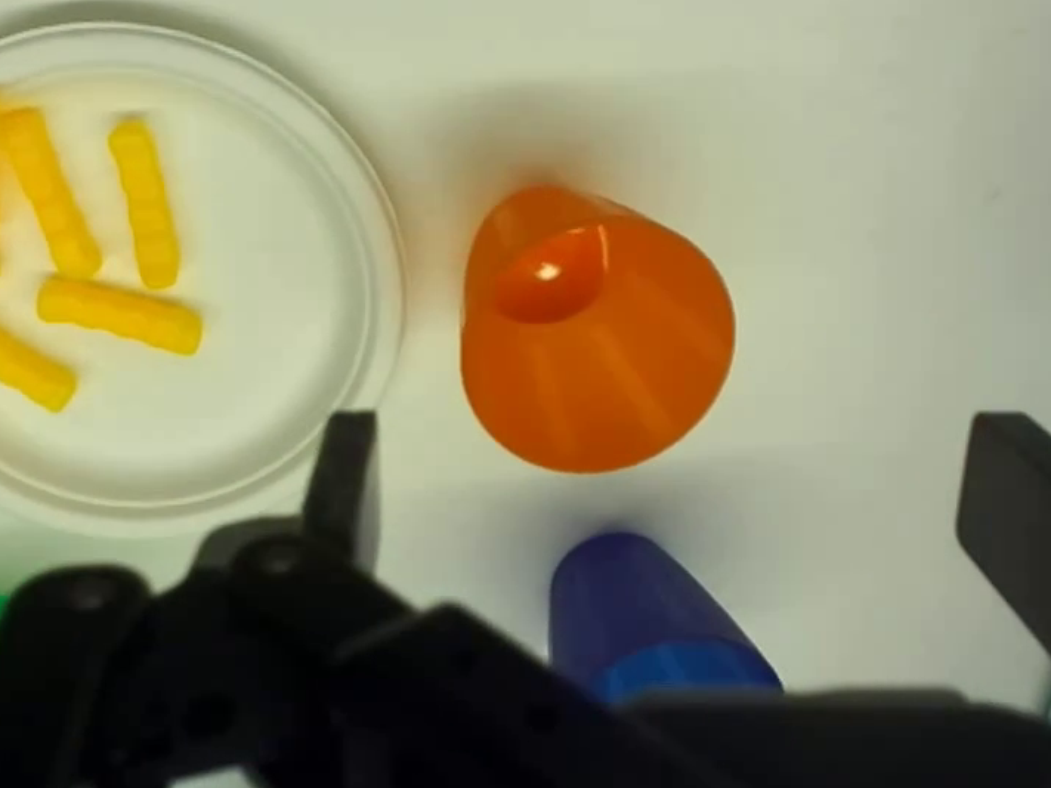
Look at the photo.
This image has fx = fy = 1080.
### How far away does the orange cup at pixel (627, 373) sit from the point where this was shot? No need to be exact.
32cm

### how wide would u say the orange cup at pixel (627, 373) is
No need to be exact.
8cm

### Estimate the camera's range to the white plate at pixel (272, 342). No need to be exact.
38cm

